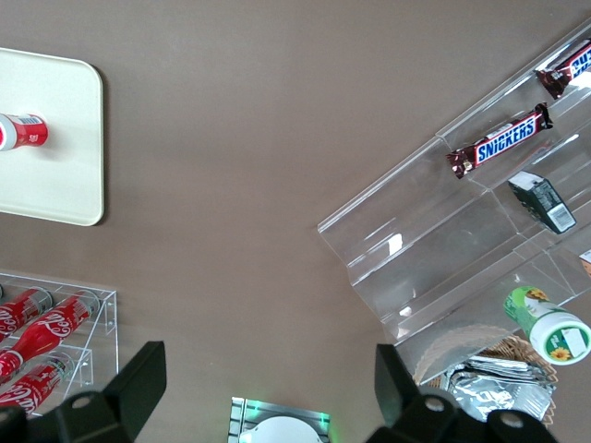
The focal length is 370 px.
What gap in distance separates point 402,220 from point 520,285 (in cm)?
18.9

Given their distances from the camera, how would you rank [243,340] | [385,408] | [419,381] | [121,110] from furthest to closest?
[243,340]
[121,110]
[419,381]
[385,408]

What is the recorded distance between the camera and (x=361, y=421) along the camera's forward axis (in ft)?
2.376

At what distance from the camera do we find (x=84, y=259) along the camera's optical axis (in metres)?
0.656

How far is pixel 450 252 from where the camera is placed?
60.0 centimetres

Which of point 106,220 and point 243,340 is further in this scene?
point 243,340

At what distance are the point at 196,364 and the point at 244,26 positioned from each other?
596mm

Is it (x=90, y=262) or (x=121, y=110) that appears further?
(x=90, y=262)

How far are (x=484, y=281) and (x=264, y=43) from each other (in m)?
0.499

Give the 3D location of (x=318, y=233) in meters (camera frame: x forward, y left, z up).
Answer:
(0.603, -0.028, -0.023)

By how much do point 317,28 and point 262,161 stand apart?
203 millimetres

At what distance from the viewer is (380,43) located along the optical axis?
1.682 ft

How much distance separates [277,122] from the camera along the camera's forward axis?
0.555 metres

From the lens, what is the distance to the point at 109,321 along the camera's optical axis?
69.0 cm

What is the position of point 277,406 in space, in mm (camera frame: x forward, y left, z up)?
(723, 47, -370)

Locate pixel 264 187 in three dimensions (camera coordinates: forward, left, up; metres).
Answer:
(0.587, 0.059, 0.050)

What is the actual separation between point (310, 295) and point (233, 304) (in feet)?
0.463

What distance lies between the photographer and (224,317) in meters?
0.668

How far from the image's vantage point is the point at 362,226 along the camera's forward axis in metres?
0.590

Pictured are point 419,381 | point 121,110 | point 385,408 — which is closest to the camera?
point 385,408

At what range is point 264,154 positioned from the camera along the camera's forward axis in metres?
0.572

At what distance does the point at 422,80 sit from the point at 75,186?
0.573 meters

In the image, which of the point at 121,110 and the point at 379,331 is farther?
the point at 379,331
